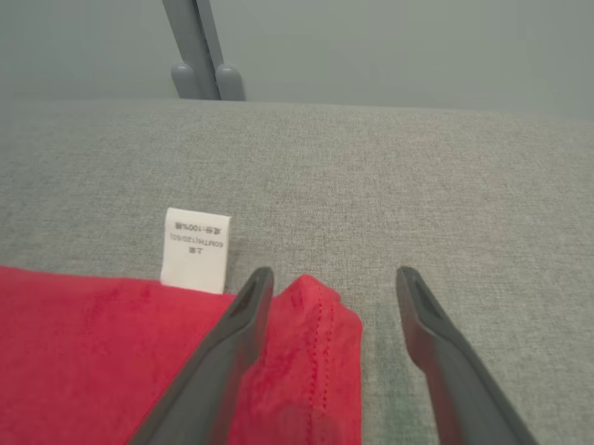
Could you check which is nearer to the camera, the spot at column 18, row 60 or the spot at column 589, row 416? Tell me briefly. The spot at column 589, row 416, it seems.
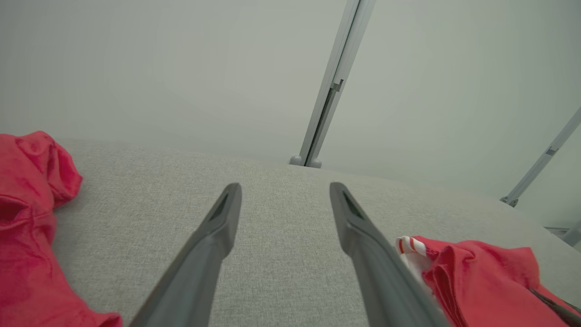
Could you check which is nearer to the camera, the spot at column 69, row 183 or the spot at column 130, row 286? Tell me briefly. The spot at column 130, row 286, it seems.
